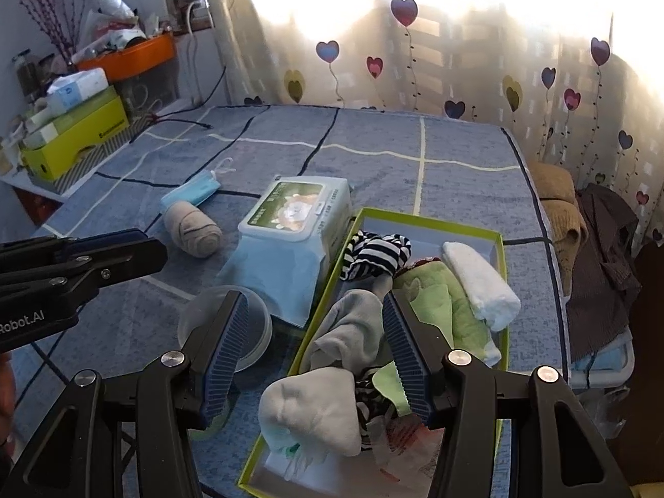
> Not the length, the width: how wide is the striped cloth seen at (371, 255)?
3.4 centimeters
> How long is the striped cloth seen at (371, 255), measured along its longest visible side?
5.7 centimeters
> Would you say the white towel seen at (496, 305) or the box seen at (50, 161) is farther from the camera?
the box
